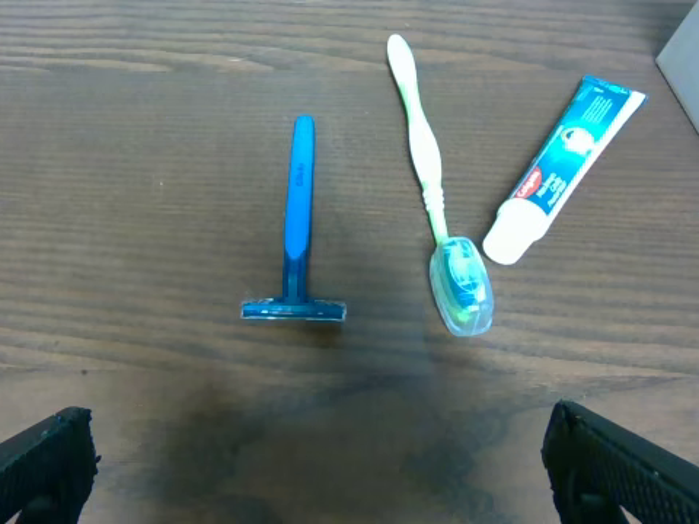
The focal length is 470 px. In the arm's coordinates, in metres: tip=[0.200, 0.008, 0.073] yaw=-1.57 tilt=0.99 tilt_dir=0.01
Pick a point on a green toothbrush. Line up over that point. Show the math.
Green toothbrush: pixel (462, 291)
Where the gripper would land: (307, 479)
Gap right in the picture: about 0.060 m
Gap up in the picture: about 0.065 m
Picture right, in the arm's axes = (cos(yaw), sin(yaw)) = (cos(-1.57), sin(-1.57)) = (0.001, -1.000)
Picture up, in the arm's axes = (-sin(yaw), cos(yaw)) = (1.000, 0.001)
Move = gap right * picture right + gap up * picture up = 0.060 * (0.001, -1.000) + 0.065 * (1.000, 0.001) = (0.065, -0.060) m
Target = tip + move = (0.200, 0.008) + (0.065, -0.060) = (0.265, -0.052) m
Distance to move = sqrt(0.065^2 + (-0.060)^2) = 0.088 m
Lined up to begin with (within 0.02 m)? 0.088 >= 0.02, so no
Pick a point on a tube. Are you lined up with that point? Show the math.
Tube: pixel (605, 104)
Where the gripper would land: (307, 479)
Gap right in the picture: about 0.151 m
Gap up in the picture: about 0.174 m
Picture right, in the arm's axes = (cos(yaw), sin(yaw)) = (cos(-1.57), sin(-1.57)) = (0.001, -1.000)
Picture up, in the arm's axes = (-sin(yaw), cos(yaw)) = (1.000, 0.001)
Move = gap right * picture right + gap up * picture up = 0.151 * (0.001, -1.000) + 0.174 * (1.000, 0.001) = (0.174, -0.151) m
Target = tip + move = (0.200, 0.008) + (0.174, -0.151) = (0.374, -0.143) m
Distance to move = sqrt(0.174^2 + (-0.151)^2) = 0.230 m
Lined up (within 0.02 m)? 0.230 >= 0.02, so no
